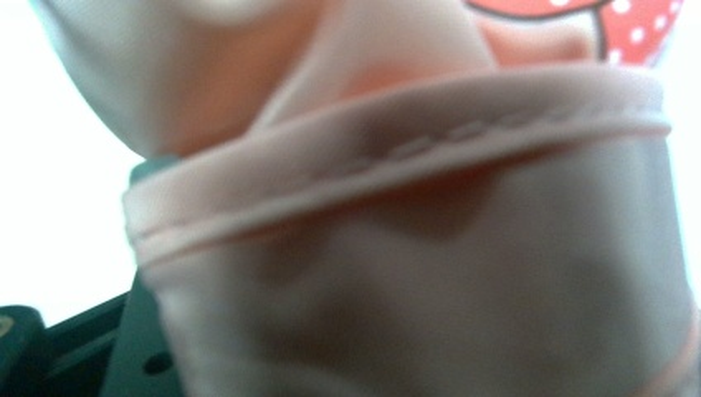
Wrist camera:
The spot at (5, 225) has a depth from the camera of 26.5 centimeters.
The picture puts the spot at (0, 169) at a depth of 27.2 centimeters.
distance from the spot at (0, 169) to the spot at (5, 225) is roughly 4.4 centimeters
